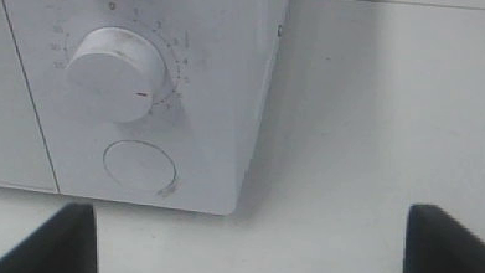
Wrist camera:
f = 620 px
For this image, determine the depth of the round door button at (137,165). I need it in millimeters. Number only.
297
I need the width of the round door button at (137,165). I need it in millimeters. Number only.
35
